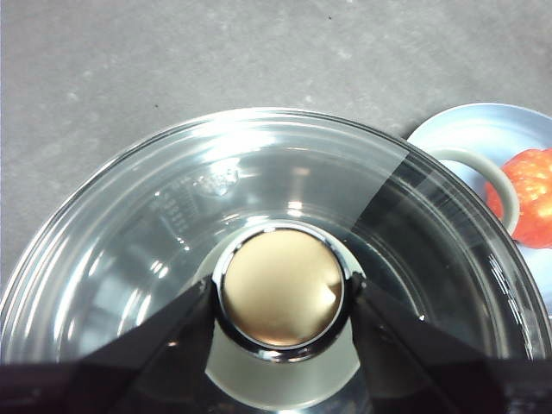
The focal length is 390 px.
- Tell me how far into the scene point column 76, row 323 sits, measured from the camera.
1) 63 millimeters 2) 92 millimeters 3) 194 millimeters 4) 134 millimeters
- 3
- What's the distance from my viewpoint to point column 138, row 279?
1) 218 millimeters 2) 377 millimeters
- 1
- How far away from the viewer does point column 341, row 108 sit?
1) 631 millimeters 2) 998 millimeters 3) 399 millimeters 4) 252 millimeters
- 3
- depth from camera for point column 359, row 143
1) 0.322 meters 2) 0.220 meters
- 2
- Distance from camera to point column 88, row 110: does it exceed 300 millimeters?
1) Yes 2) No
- 1
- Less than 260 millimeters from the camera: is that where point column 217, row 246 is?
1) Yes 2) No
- 1
